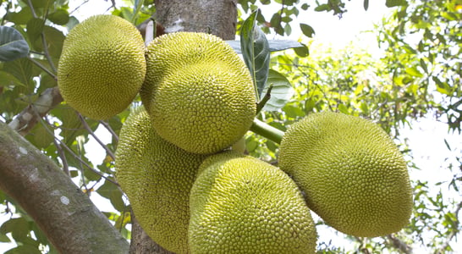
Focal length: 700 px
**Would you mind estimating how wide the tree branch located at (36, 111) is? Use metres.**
0.05 metres.

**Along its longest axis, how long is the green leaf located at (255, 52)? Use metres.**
0.19 metres.

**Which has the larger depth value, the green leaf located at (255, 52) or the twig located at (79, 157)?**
The twig.

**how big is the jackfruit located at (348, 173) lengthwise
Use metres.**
0.28 metres.

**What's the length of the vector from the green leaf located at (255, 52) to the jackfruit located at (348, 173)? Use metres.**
0.37 metres.

